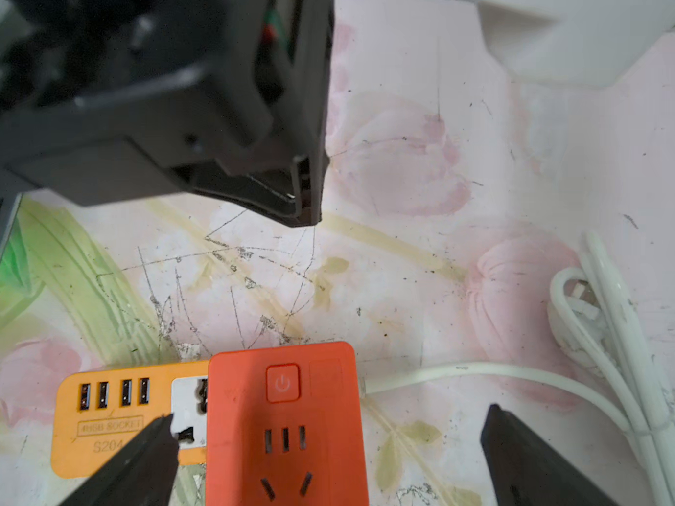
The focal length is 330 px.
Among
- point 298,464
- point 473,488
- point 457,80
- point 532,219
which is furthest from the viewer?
point 457,80

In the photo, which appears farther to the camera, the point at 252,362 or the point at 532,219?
the point at 532,219

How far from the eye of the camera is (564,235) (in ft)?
0.836

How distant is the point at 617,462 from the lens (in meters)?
0.225

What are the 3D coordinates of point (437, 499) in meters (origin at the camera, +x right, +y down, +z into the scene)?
(0.062, 0.143, 0.211)

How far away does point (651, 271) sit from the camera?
0.253 metres

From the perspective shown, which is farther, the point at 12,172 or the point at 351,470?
the point at 351,470

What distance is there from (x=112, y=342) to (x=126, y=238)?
0.066m

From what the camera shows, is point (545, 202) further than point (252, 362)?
Yes

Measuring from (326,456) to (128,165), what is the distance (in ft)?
0.372

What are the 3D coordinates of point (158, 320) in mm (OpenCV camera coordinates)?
(-120, 42, 217)

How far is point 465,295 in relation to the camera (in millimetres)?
239

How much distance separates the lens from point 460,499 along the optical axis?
0.212 meters

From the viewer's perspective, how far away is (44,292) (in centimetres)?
21.4

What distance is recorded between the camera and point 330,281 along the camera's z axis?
23.3cm

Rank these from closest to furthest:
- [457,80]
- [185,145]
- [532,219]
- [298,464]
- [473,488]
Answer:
[185,145] → [298,464] → [473,488] → [532,219] → [457,80]

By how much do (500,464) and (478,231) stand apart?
185 millimetres

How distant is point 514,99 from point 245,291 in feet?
0.854

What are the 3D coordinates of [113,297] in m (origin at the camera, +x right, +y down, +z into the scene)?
(-0.151, 0.028, 0.217)

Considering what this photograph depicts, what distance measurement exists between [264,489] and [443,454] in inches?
5.51

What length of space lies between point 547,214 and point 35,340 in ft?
1.212

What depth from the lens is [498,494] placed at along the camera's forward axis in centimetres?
9.1

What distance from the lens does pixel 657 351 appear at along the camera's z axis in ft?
0.789
